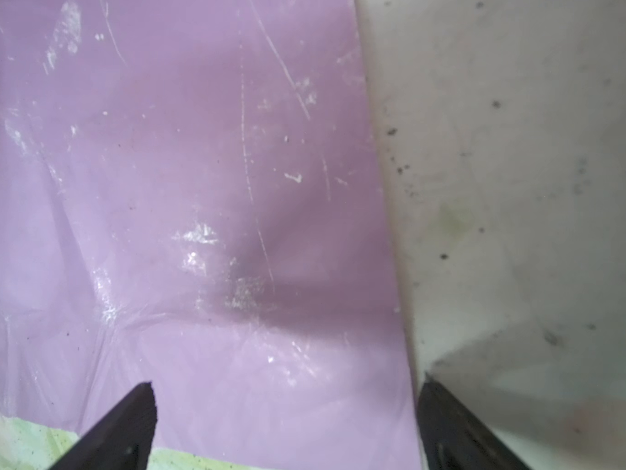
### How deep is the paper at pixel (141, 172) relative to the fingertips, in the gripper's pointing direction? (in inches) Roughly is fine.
2 inches along the approach axis.

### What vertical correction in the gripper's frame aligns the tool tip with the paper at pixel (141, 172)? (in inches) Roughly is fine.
Go 2 inches up.

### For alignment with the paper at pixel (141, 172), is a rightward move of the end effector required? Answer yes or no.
No

